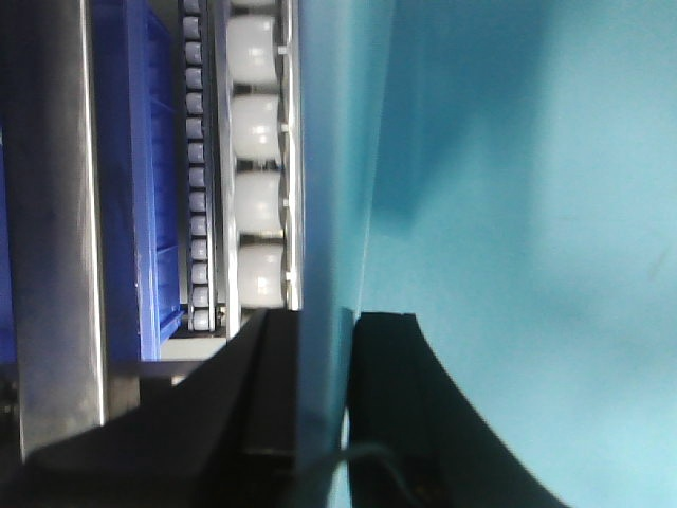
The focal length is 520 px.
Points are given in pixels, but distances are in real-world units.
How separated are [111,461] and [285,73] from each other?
0.728ft

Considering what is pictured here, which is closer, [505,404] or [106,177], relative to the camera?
[505,404]

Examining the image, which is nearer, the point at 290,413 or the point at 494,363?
the point at 290,413

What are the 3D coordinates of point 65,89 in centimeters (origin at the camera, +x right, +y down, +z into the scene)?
(-10.9, -5.9, 22.0)

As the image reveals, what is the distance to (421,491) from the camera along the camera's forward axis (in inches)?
2.54

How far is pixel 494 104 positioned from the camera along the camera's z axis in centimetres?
17.9

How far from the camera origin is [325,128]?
0.096m

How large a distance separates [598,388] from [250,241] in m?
0.163

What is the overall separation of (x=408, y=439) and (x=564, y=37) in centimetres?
15.3

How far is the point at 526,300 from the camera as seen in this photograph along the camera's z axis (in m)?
0.186

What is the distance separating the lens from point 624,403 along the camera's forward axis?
0.188 m

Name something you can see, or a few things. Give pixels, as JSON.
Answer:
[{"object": "blue crate", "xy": [149, 180]}]

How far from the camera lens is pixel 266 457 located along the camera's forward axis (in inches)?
2.96

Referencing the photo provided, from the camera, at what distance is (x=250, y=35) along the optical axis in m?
0.245

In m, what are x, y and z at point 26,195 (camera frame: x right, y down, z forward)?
(-0.126, -0.015, 0.221)

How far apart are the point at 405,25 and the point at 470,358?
12.0 cm

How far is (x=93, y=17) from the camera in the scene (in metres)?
0.226

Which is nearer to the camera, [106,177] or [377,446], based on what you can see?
[377,446]
